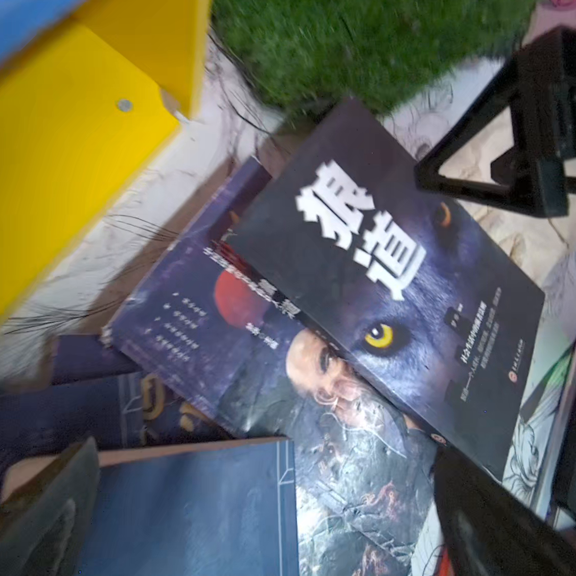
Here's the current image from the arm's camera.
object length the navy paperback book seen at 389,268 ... 8 inches
